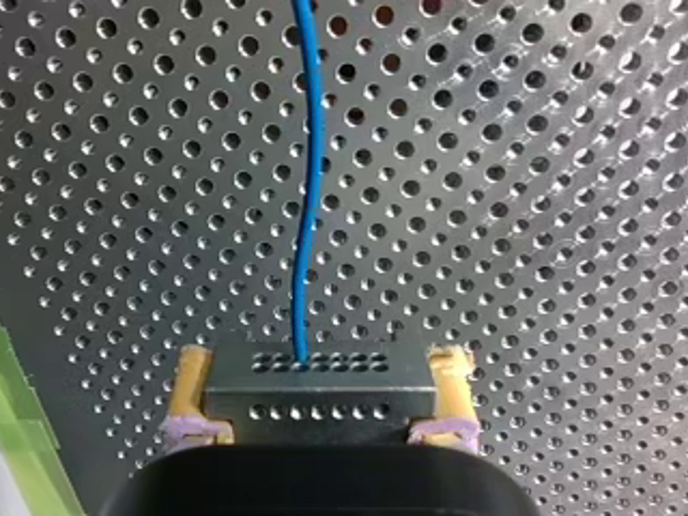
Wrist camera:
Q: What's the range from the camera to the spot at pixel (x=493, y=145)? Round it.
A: It's 31 centimeters away.
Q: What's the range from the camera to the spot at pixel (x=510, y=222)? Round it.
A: It's 33 centimeters away.
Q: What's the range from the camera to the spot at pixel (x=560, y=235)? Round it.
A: It's 33 centimeters away.
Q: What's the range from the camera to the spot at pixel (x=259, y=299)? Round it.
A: It's 36 centimeters away.
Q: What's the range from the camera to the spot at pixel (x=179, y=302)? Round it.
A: It's 35 centimeters away.
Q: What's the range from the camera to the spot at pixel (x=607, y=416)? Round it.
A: It's 38 centimeters away.
